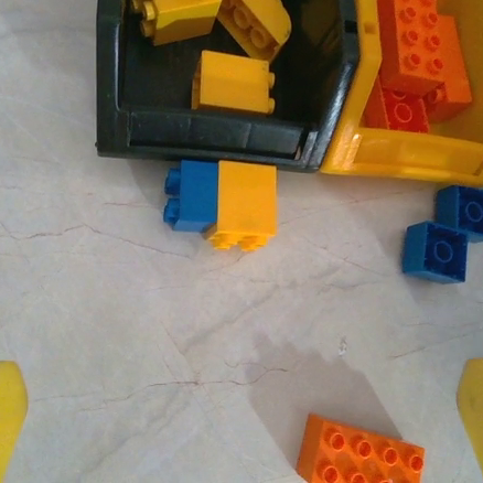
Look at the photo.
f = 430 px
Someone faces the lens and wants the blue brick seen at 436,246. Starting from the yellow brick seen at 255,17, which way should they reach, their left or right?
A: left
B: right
A

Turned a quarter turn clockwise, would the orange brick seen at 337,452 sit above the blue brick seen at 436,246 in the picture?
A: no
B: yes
B

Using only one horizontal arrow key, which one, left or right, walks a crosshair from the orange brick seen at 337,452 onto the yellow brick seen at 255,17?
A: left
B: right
A

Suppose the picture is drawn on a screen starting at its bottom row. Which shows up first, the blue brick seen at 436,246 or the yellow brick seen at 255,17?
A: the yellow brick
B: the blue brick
B

